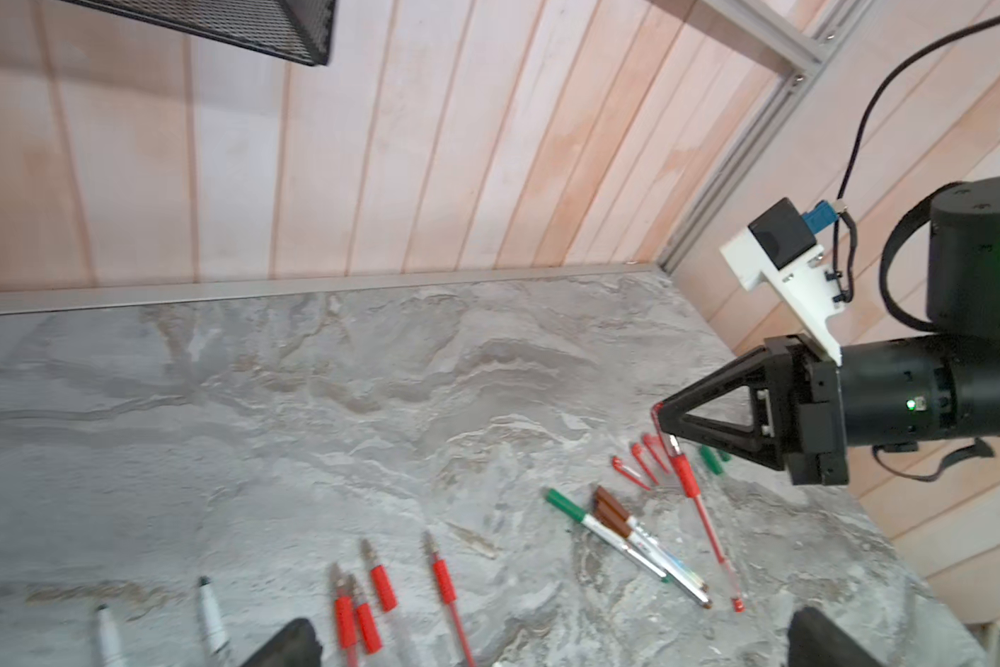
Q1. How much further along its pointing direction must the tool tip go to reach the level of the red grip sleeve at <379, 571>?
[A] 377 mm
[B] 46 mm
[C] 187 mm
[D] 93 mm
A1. C

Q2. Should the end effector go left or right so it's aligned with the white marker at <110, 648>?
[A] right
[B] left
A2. B

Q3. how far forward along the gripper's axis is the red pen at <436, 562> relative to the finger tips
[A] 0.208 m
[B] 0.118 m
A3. A

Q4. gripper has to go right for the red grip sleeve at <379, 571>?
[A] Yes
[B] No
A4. B

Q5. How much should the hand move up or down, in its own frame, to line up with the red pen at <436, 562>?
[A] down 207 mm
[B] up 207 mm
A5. A

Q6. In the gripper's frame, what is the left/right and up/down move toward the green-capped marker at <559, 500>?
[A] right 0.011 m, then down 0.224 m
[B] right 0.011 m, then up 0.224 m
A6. A

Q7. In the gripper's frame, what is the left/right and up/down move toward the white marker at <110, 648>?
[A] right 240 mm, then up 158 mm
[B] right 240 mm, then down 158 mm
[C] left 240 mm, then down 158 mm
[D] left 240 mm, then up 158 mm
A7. C

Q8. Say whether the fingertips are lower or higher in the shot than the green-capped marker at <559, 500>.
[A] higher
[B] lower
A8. B

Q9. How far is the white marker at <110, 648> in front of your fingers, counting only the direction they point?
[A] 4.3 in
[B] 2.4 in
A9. A

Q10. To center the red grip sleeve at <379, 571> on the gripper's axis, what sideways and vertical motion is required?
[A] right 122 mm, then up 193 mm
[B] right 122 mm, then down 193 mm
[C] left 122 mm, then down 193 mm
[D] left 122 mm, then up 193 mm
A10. C

